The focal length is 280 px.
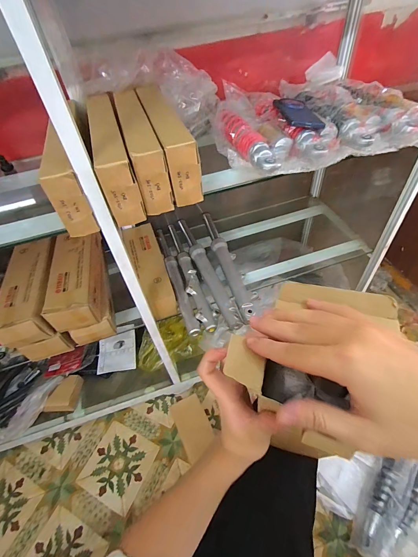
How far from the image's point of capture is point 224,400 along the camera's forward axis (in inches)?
11.45

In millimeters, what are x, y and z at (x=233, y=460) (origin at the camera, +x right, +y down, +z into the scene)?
(27, 201, 309)

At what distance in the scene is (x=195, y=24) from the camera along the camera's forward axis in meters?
0.693

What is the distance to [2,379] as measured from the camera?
1.000 m

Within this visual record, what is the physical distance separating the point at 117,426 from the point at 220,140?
1035 millimetres

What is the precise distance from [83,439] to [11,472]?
0.826 ft

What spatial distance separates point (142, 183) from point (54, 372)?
854 millimetres

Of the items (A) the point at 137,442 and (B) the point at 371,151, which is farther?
(A) the point at 137,442

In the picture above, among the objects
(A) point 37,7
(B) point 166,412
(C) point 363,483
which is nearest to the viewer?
(A) point 37,7

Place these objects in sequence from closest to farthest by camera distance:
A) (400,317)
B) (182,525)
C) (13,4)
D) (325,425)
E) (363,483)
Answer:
(325,425)
(13,4)
(182,525)
(363,483)
(400,317)

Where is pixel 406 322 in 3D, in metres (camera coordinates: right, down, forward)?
(0.850, 0.190, 1.203)

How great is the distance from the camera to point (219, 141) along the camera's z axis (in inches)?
25.96

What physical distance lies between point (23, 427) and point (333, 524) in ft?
3.373

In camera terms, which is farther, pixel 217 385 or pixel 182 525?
pixel 182 525

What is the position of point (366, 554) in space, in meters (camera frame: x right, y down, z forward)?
(0.412, 0.719, 0.730)

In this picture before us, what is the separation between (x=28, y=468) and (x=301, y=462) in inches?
38.70

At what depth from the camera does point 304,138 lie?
0.573 metres

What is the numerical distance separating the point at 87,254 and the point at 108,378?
0.539m

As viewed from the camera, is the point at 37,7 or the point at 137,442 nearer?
the point at 37,7

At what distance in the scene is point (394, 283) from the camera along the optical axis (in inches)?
52.74

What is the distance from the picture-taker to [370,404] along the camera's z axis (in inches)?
7.11

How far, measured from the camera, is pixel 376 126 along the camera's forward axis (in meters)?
0.596

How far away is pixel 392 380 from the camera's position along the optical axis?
17.8cm
